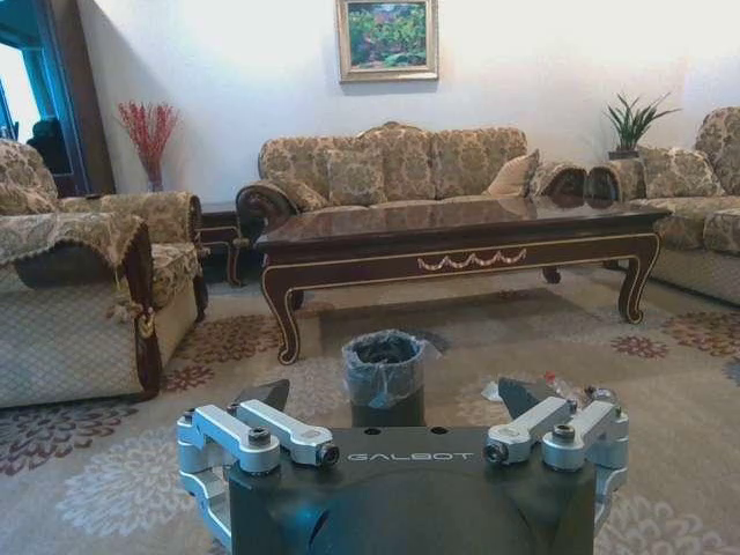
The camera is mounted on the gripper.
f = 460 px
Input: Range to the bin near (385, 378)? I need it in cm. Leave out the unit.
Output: 120
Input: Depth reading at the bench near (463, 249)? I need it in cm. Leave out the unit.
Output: 183
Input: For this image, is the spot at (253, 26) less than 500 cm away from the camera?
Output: yes
